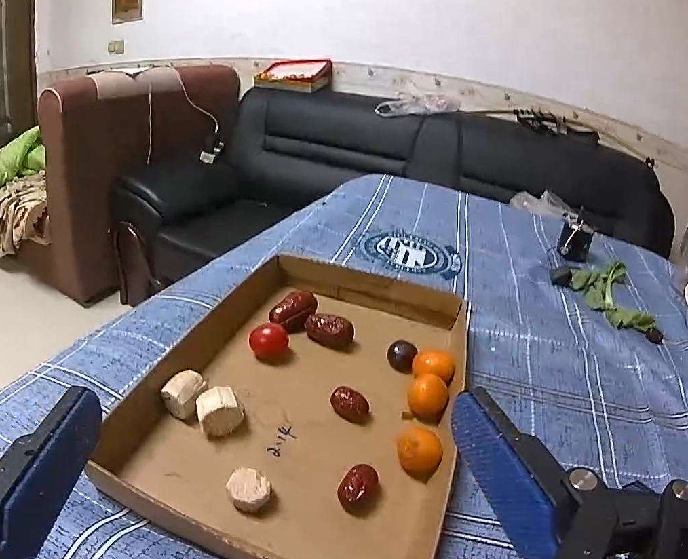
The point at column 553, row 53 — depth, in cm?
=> About 134.5 cm from the camera.
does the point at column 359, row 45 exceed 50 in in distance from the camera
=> yep
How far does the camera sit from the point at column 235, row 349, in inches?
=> Looks like 13.8 in.
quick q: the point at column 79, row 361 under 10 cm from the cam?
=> nope
